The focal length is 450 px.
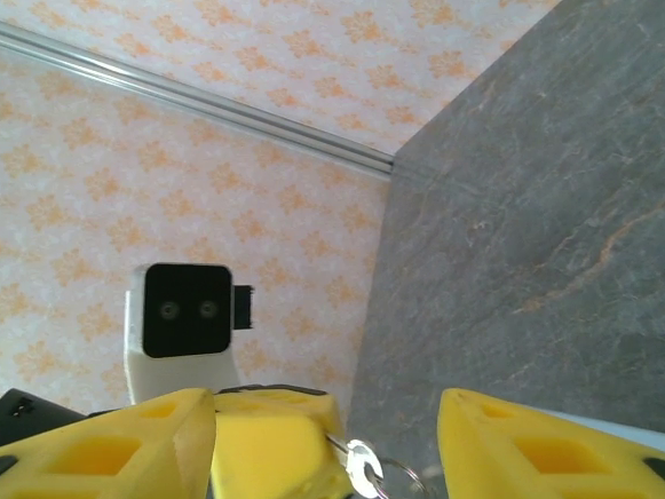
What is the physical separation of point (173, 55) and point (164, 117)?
4.49 inches

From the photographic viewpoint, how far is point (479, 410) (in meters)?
0.080

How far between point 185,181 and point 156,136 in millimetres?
93

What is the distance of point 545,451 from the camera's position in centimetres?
7.3

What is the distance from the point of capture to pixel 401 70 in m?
0.617

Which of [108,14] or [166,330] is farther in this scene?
[108,14]

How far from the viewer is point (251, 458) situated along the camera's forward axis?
0.421 feet

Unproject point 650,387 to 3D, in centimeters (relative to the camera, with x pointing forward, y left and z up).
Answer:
(25.9, -18.3, -7.9)

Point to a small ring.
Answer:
[396,481]

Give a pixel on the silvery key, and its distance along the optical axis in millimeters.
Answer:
(356, 464), 126 millimeters

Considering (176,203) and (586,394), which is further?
(176,203)

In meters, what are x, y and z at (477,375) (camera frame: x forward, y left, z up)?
(0.413, -0.133, -0.116)

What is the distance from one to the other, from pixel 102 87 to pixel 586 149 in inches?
29.08

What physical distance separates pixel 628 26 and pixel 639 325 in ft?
0.777

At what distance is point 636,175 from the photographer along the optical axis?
305 mm

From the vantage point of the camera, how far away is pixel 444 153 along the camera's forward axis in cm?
60.7

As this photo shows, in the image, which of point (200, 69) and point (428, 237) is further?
point (200, 69)

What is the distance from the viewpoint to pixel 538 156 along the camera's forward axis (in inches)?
16.23

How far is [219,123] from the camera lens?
0.794 meters
